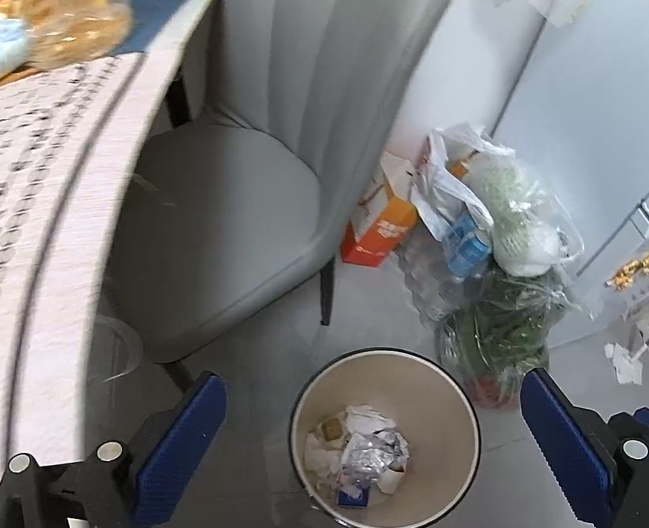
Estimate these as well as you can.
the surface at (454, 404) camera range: 0.47 m.
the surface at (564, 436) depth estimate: 0.07 m.
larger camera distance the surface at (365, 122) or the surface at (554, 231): The surface at (554, 231).
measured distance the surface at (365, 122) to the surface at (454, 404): 0.39 m.
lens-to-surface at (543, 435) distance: 0.09 m.
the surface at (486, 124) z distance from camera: 0.94 m.
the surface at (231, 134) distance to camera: 0.68 m.
